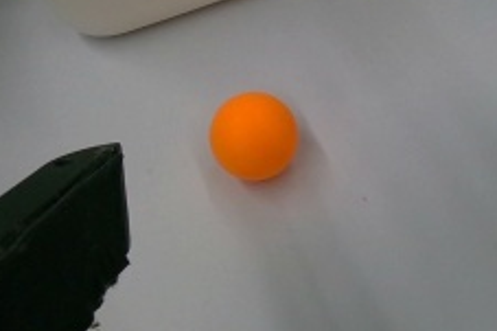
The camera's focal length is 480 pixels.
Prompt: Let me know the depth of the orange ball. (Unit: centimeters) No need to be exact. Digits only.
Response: 20

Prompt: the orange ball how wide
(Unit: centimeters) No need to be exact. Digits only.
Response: 4

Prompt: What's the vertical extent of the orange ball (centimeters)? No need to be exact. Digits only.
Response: 4

